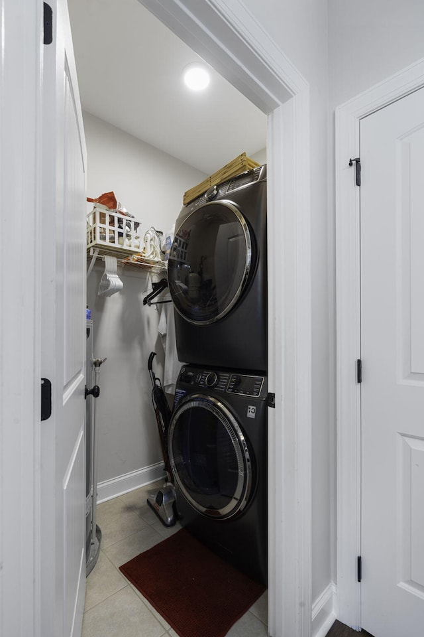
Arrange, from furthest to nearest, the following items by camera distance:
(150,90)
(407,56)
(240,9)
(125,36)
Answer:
(150,90), (125,36), (407,56), (240,9)

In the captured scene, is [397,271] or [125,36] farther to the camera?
[125,36]

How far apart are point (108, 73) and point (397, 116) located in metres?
1.65

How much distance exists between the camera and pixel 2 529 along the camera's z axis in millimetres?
487

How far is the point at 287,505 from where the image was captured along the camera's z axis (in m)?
1.12

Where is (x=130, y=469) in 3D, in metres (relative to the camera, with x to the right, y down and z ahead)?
(-0.61, 1.12, 2.28)

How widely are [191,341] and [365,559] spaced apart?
120 cm

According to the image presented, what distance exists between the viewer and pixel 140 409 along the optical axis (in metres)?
2.37

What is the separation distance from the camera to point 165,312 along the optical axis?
2.43 meters

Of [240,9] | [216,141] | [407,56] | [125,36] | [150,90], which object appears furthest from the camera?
[216,141]

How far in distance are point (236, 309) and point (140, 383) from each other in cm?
126

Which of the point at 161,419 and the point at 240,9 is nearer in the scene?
the point at 240,9

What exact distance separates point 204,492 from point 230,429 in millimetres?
436

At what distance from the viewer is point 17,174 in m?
0.49

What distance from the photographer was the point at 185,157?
2.71 m

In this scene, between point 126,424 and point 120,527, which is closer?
point 120,527

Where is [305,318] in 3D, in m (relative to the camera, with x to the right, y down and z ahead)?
(0.35, 0.00, 1.16)

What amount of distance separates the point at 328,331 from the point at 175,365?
4.36 ft

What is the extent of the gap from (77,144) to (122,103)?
4.34ft

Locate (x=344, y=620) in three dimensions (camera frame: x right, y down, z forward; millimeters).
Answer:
(529, 1207, 1224)

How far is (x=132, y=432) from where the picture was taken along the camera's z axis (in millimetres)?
2309

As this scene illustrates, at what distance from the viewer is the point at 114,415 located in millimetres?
2221

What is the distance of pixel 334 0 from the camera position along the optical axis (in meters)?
1.35
